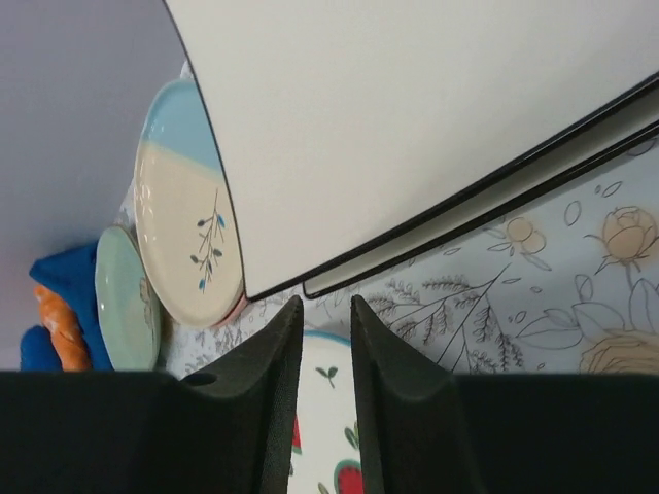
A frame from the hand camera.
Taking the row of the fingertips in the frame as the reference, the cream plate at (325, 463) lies below it.
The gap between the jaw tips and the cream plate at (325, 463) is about 0.15 m.
